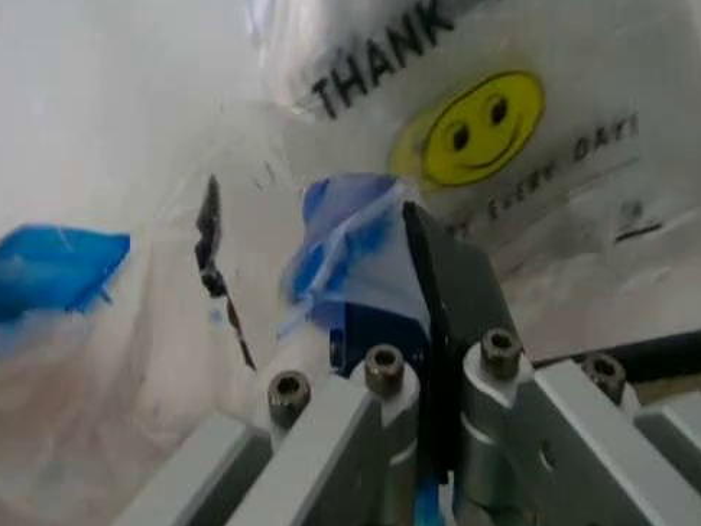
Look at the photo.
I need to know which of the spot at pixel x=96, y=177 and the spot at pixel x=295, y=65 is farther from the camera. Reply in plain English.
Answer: Probably the spot at pixel x=96, y=177.
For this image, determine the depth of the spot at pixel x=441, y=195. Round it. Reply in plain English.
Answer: Estimated at 43 cm.
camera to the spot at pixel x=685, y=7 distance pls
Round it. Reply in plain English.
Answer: Close to 32 cm.
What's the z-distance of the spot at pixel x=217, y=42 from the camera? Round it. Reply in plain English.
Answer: I'd say 48 cm.
